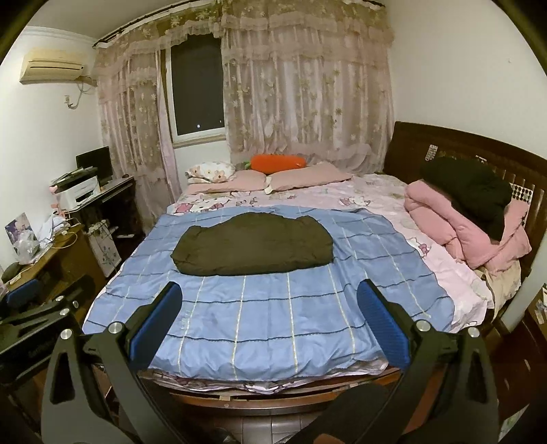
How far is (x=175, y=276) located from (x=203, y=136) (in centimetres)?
155.5

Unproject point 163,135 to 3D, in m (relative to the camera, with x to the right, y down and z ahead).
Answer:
(-1.033, -0.841, 1.713)

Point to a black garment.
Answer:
[475,188]

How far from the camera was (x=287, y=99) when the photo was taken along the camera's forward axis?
1647 millimetres

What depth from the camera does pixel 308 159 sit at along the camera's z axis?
6.298 ft

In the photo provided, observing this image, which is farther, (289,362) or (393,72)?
(393,72)

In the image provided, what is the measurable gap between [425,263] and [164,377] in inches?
40.04

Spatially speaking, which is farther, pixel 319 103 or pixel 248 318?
pixel 319 103

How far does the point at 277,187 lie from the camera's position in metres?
1.544

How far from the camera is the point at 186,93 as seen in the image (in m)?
1.672

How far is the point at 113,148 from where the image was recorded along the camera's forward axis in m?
1.721

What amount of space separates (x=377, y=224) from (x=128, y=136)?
7.439 feet

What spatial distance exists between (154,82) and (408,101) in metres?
2.402

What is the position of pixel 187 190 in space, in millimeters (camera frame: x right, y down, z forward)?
(-691, -271, 1638)

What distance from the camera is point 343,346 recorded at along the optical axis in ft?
1.438

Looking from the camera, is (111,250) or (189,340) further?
(111,250)

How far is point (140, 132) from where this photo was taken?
1.601 meters

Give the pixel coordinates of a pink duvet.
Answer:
(468, 232)

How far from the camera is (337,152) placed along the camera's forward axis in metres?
1.875
